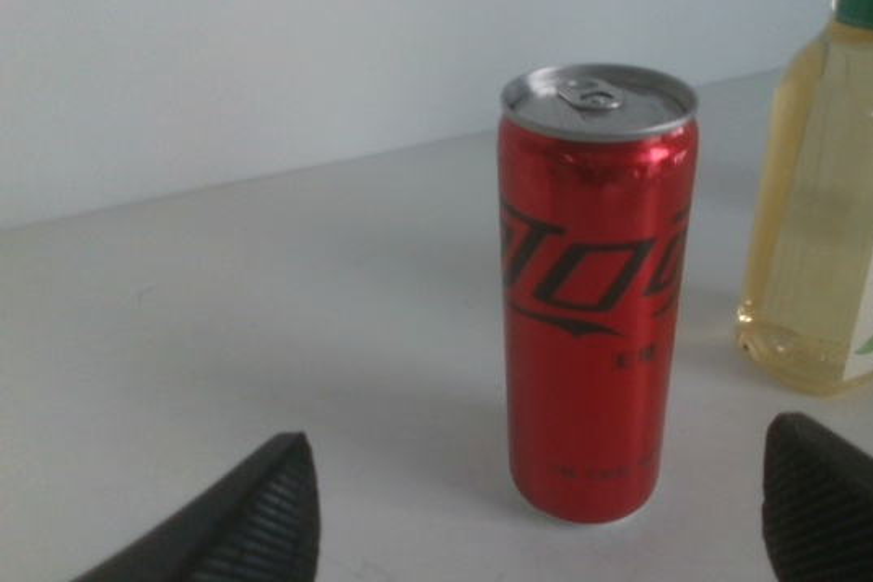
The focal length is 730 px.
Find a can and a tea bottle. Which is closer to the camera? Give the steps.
Can: pixel (597, 290), depth ≈ 20.2 cm
Tea bottle: pixel (854, 191), depth ≈ 27.5 cm
Comparison: 20.2 < 27.5
Closer: can
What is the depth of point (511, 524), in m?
0.268
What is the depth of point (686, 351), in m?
0.355
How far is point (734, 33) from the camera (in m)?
0.648
